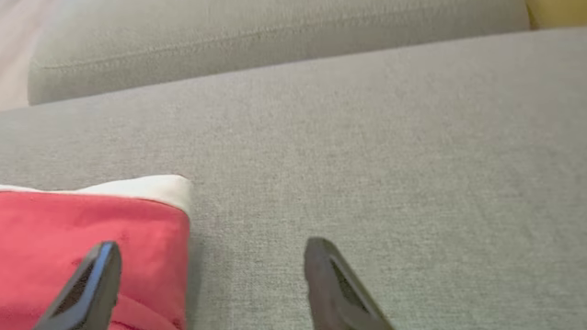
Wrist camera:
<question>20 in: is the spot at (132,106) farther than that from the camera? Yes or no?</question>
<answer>No.</answer>
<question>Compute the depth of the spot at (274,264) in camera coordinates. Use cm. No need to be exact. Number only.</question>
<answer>20</answer>
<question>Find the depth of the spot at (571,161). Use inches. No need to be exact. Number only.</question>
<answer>9</answer>
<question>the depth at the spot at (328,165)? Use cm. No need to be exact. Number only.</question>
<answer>25</answer>
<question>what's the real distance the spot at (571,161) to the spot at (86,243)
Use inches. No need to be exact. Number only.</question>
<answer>9</answer>
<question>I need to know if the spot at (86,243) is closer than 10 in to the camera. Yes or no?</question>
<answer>Yes.</answer>
